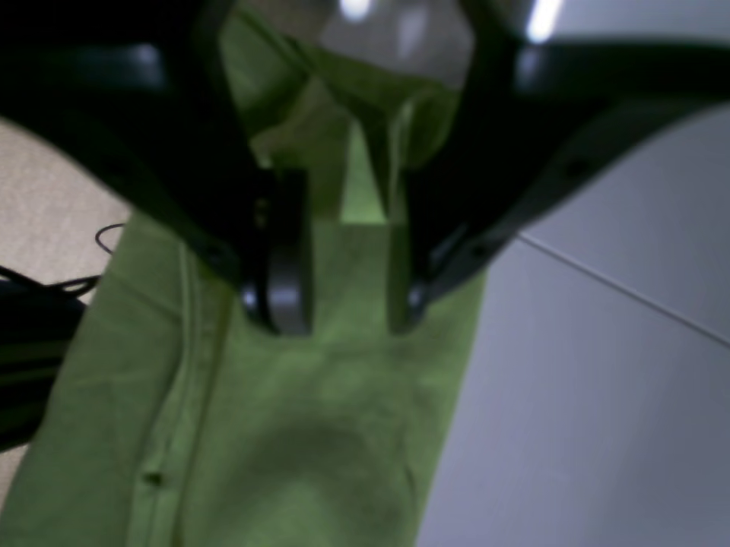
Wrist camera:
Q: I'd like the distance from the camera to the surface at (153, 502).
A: 138 mm
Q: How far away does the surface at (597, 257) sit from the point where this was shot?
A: 157 mm
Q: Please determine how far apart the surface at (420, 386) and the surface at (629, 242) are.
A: 95 mm
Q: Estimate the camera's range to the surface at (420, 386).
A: 149 mm
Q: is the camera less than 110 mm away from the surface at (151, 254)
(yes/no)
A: No
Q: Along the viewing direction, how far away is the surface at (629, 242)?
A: 157 mm
